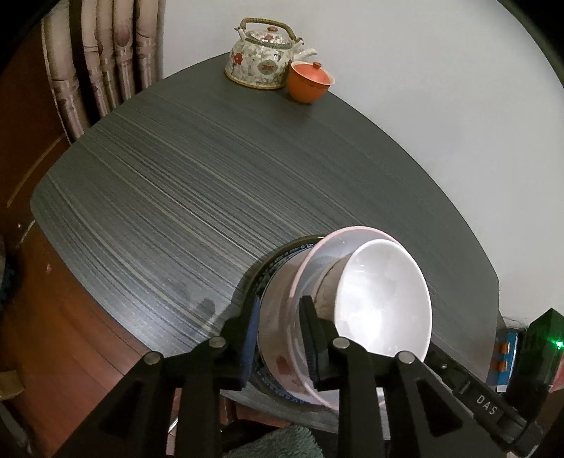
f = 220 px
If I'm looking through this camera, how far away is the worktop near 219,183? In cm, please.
I'd estimate 26.4 centimeters.
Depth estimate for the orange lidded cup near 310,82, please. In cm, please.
The camera is 30.7 centimeters from the orange lidded cup near 310,82.
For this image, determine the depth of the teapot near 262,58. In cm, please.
Depth: 28.6 centimeters.
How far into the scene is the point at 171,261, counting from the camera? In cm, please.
It's about 21.7 centimeters away.
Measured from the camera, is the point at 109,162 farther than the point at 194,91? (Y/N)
N
